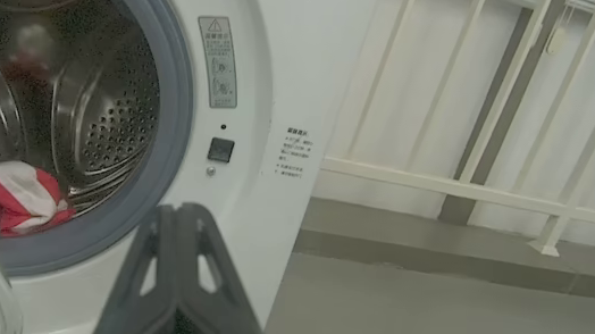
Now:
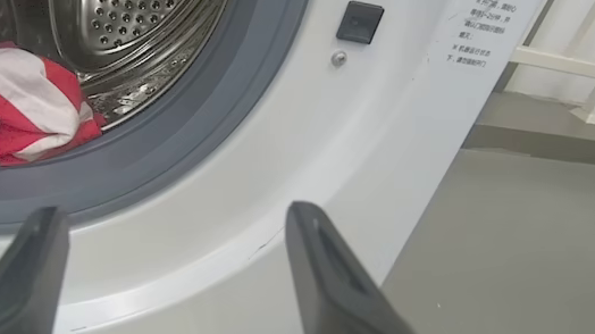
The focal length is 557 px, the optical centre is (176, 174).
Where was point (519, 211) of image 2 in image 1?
[470, 329]
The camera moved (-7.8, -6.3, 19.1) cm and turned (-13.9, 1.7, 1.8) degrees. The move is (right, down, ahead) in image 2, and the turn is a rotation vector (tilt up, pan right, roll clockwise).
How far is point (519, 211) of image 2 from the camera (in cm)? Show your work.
In image 1: (470, 329)
Lens distortion: small
With the camera's turn undone = (470, 329) rotated by (13.9, -1.7, -1.8) degrees = (442, 180)
Disparity in x = 442 - 519 = -77 px
Pixels from centre = 442 - 176 = 266 px
Depth = (focal length · move right - pixels from centre · move ahead) / disparity = (557 · (-7.8) - 266 · 19.1) / (-77) = (-4344.6 - 5080.6) / (-77) = -9425.2 / (-77) = 122.4 cm
